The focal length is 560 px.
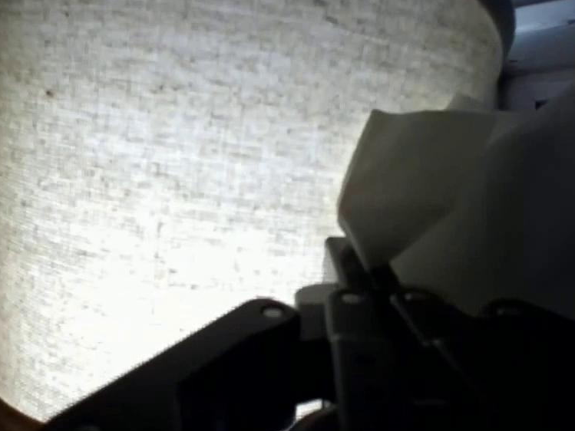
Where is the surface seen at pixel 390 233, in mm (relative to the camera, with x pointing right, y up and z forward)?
(29, -5, 160)

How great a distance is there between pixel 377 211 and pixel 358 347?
65mm

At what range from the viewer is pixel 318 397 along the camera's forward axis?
127mm

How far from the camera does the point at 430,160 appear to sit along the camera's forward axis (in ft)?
0.539

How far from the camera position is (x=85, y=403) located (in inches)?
3.60

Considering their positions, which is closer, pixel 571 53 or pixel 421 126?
pixel 421 126

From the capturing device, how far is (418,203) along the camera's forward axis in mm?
163

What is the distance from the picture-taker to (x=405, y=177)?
0.163m

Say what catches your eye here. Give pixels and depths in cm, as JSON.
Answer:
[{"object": "white tissue", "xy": [418, 176], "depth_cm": 16.4}]

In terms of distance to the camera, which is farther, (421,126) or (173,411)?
(421,126)

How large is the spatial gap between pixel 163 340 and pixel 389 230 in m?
0.082

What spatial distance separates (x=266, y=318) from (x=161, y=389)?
0.097 feet

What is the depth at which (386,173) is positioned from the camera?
16.3 cm

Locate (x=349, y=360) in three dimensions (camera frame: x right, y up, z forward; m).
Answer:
(0.011, -0.025, 0.099)

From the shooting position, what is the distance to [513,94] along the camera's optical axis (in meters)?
0.426

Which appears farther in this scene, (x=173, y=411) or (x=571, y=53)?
(x=571, y=53)

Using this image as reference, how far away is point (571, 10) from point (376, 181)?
0.280 metres

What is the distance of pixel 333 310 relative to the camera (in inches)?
4.86
